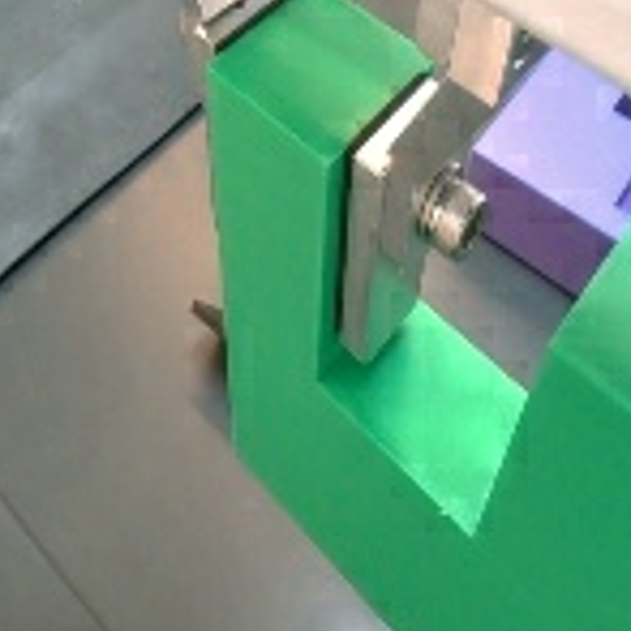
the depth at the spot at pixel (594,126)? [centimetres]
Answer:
approx. 52.2 centimetres
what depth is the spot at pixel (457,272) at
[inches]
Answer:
approx. 20.5 inches
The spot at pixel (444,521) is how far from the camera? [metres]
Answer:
approx. 0.134 metres
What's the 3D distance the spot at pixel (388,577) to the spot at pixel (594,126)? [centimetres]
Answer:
approx. 43.5 centimetres
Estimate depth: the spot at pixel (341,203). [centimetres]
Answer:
approx. 12.2 centimetres
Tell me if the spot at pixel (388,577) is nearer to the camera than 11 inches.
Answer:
yes
